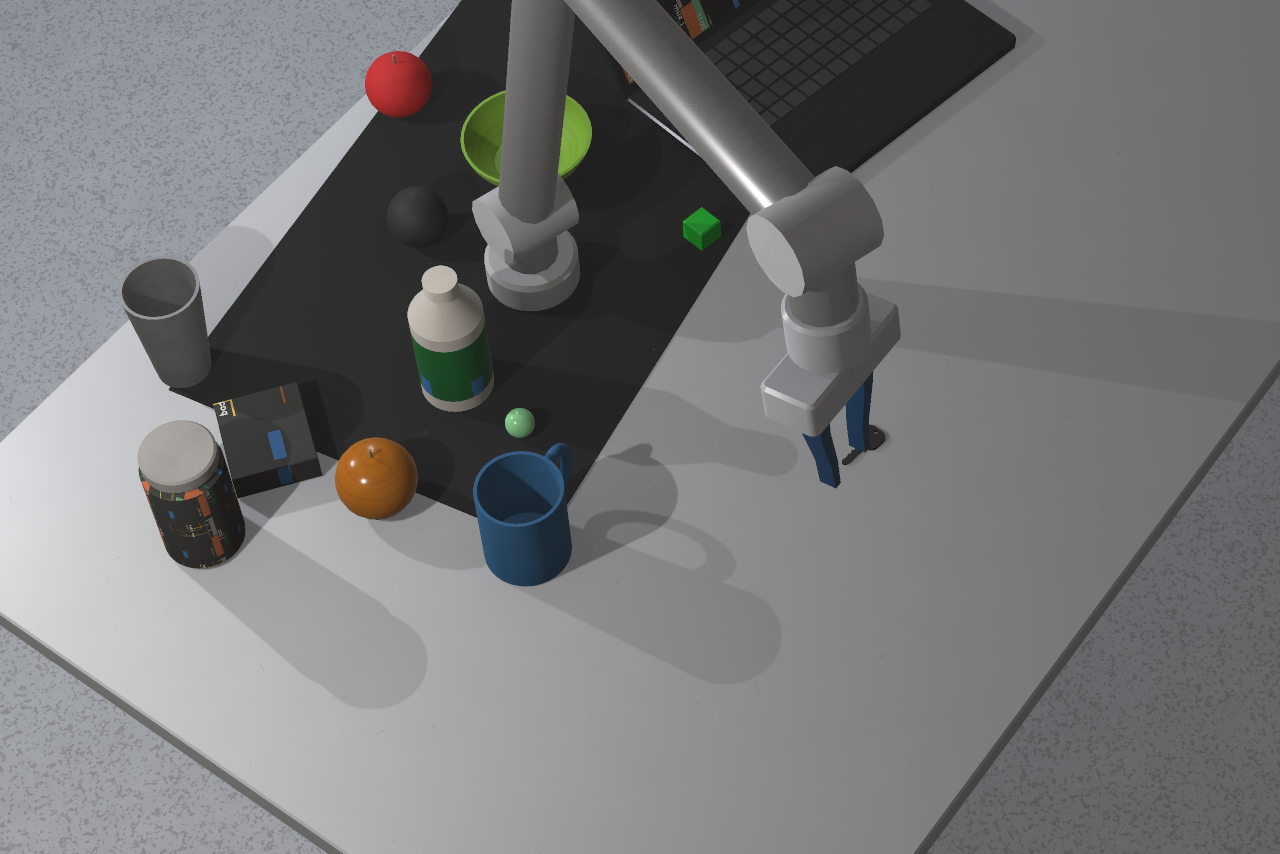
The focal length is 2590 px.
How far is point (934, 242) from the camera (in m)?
2.356
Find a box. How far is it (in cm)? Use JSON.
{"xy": [267, 440], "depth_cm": 222.7}
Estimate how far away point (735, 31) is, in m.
2.501
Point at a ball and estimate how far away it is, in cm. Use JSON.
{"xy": [519, 422], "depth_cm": 223.1}
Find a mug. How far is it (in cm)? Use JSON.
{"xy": [525, 501], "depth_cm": 218.6}
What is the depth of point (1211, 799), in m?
2.704
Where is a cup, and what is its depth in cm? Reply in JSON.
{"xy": [168, 318], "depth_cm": 220.4}
